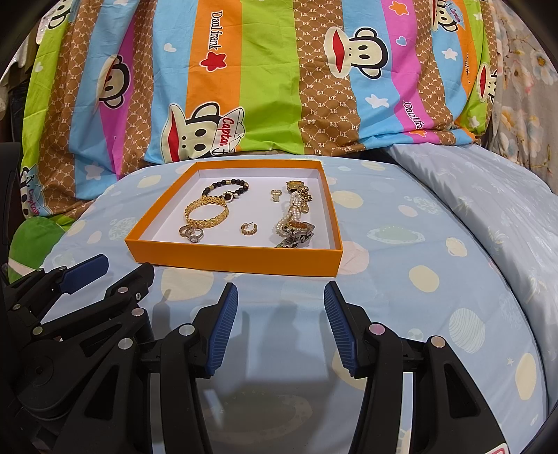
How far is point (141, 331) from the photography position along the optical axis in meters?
0.079

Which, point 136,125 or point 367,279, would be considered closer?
point 367,279

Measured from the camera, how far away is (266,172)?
0.340m

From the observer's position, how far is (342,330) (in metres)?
0.082

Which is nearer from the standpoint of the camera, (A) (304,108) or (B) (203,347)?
(B) (203,347)

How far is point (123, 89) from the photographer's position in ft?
1.384

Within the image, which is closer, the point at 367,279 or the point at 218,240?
the point at 367,279

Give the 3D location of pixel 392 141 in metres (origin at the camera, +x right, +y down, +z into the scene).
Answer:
(0.264, -0.220, 0.429)

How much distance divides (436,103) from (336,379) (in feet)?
2.518

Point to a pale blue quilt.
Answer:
[488,196]

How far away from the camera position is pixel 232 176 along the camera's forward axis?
0.347 m

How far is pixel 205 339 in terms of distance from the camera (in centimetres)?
7.2

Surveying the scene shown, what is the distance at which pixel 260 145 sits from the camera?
18.34 inches

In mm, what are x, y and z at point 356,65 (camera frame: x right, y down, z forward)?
(210, -469, 434)

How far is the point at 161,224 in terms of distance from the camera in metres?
0.245

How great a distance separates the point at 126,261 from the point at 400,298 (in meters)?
0.284

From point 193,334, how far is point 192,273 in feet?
0.417

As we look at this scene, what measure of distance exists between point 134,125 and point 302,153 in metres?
0.496
